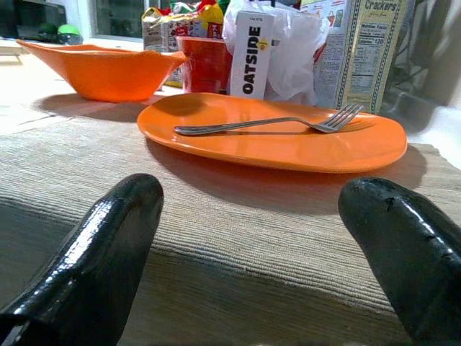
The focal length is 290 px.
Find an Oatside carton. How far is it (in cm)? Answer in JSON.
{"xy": [250, 54], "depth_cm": 37.7}
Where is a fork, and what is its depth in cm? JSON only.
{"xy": [328, 125], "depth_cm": 28.5}
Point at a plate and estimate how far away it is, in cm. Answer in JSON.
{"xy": [288, 141], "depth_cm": 24.4}
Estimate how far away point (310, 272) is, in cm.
10.2
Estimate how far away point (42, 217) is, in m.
0.126
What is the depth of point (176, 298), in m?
0.117
